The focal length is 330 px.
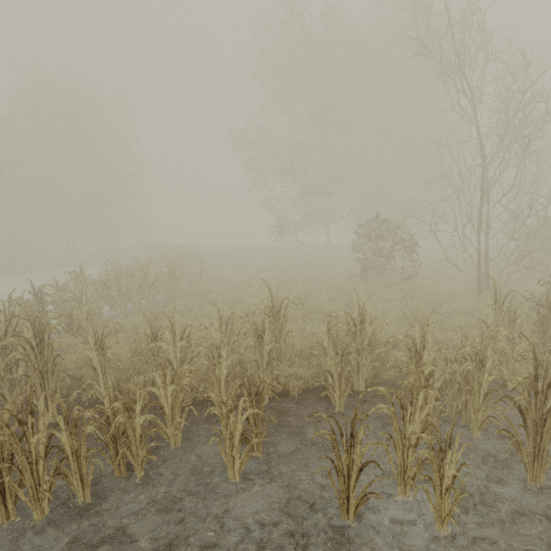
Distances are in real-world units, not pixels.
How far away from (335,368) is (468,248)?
24.3 m

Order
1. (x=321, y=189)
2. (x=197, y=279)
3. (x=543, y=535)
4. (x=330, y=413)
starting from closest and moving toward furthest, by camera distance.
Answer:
(x=543, y=535) → (x=330, y=413) → (x=197, y=279) → (x=321, y=189)

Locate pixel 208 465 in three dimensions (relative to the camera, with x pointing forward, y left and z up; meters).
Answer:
(4.57, 0.92, -2.62)

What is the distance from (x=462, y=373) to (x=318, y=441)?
239cm

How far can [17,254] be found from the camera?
89.0ft

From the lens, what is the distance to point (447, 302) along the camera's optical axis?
10.9m

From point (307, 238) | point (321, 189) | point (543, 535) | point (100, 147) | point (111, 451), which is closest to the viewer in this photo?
point (543, 535)

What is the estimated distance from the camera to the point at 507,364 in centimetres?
654

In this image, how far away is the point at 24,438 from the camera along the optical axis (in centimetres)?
361

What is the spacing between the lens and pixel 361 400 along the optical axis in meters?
5.92

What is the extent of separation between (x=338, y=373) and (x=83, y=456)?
3722mm

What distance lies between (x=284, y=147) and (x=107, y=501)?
2701 cm

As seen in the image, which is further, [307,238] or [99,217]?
[307,238]

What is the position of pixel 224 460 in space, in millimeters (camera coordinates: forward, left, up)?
(4244, 648, -2368)

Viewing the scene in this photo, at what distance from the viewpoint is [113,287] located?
1168 centimetres

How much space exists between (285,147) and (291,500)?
88.0 feet

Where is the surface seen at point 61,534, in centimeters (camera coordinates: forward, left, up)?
(368, 237, -286)

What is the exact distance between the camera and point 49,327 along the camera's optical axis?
597cm

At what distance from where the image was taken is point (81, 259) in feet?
85.3

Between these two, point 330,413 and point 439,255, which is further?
point 439,255

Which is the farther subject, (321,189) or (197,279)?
(321,189)

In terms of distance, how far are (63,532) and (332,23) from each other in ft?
100
